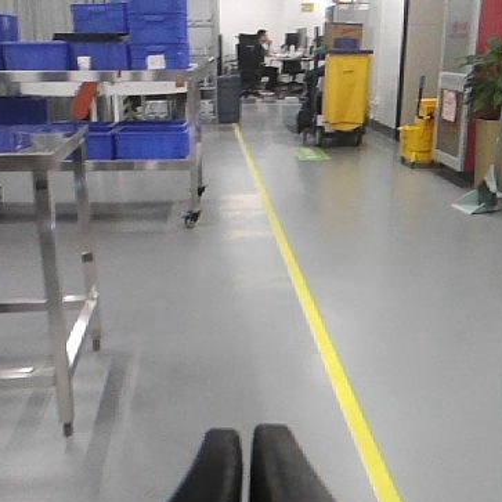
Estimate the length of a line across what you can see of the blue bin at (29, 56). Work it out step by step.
Physical span ≈ 35.5 cm
Edges: (4, 56), (68, 56)
Apparent span = 68 − 4 = 64 px
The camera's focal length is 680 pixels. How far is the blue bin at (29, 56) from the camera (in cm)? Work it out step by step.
Distance = focal length × physical span ÷ apparent span = 680 × 35.5 ÷ 64 = 377.2 cm
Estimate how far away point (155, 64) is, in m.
3.938
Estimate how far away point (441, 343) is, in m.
2.467
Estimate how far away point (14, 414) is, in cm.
200.9
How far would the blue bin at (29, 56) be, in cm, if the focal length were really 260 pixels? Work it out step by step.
Distance = focal length × physical span ÷ apparent span = 260 × 35.5 ÷ 64 = 144.2 cm
